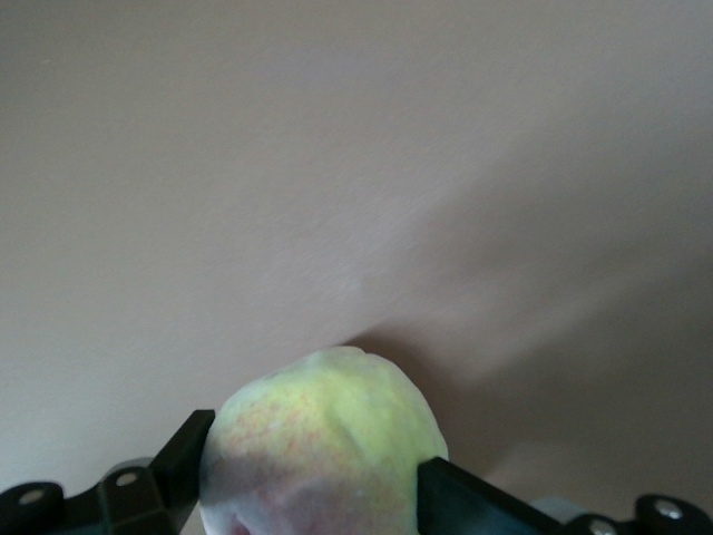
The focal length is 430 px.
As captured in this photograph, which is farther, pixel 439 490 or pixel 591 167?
pixel 591 167

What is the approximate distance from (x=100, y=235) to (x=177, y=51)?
94 millimetres

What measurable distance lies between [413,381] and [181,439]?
8.4 centimetres

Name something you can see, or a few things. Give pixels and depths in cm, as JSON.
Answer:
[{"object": "peach", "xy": [316, 446], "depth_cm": 11.7}]

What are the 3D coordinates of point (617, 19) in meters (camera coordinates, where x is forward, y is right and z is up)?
(0.141, 0.085, 0.082)

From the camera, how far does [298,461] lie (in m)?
0.12

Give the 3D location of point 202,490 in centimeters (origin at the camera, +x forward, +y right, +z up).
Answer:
(12.7, -4.7, -6.6)

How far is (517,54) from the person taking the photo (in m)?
0.15

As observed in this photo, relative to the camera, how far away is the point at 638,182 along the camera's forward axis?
0.14 metres

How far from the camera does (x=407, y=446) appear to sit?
0.410ft

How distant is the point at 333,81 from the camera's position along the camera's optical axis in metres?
0.17

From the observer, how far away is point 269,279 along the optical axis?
0.18 meters

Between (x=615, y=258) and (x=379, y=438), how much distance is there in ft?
0.32

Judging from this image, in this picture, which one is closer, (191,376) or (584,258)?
(584,258)

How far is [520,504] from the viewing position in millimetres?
102

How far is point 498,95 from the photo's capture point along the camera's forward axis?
6.01 inches

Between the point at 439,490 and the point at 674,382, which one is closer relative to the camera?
the point at 439,490

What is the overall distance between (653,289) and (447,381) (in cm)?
7.7
